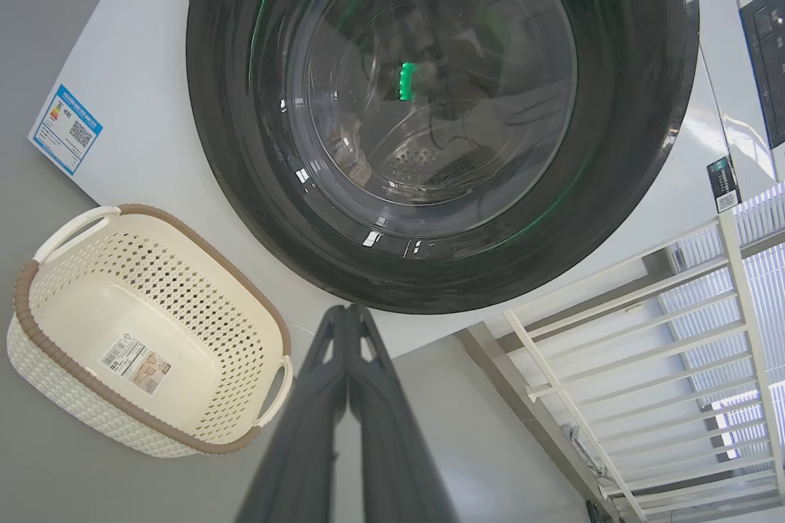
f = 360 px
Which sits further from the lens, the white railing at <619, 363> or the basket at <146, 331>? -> The white railing lies farther out.
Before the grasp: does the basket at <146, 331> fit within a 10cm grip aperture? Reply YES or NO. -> NO.
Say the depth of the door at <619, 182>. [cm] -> Roughly 32.6cm from the viewpoint.
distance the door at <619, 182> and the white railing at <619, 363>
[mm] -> Roughly 1574mm in a straight line.
